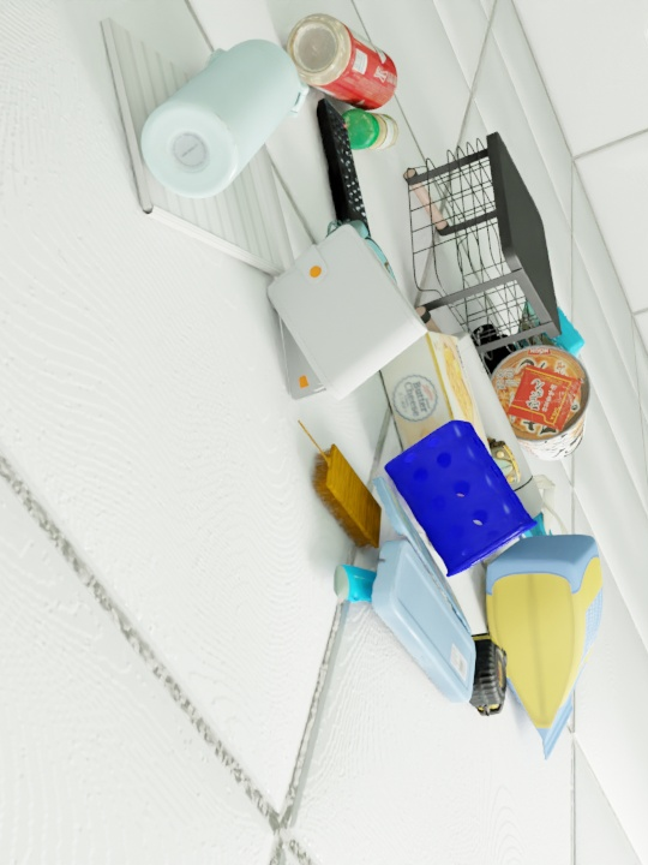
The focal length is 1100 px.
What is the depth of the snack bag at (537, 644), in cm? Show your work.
Edge pixels: (547, 534), (547, 755)
Real size parallel to the image plane ≈ 23.6 cm
Size in pixels = 755 - 534 = 221 px
Depth = focal length × real size / size in pixels = 1100 × 23.6 / 221 = 117.5 cm
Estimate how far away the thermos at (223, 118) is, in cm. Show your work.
Edge pixels: (282, 48), (159, 183)
Real size parallel to the image plane ≈ 13.1 cm
Size in pixels = √((282 - 159)² + (183 - 48)²) = 183 px
Depth = focal length × real size / size in pixels = 1100 × 13.1 / 183 = 78.7 cm
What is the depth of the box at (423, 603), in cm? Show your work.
Edge pixels: (373, 485), (473, 686)
Real size parallel to the image plane ≈ 18.7 cm
Size in pixels = √((473 - 373)² + (686 - 485)²) = 225 px
Depth = focal length × real size / size in pixels = 1100 × 18.7 / 225 = 91.4 cm
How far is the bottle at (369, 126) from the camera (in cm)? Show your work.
Edge pixels: (346, 129), (397, 129)
Real size parallel to the image plane ≈ 5.6 cm
Size in pixels = 397 - 346 = 51 px
Depth = focal length × real size / size in pixels = 1100 × 5.6 / 51 = 120.8 cm
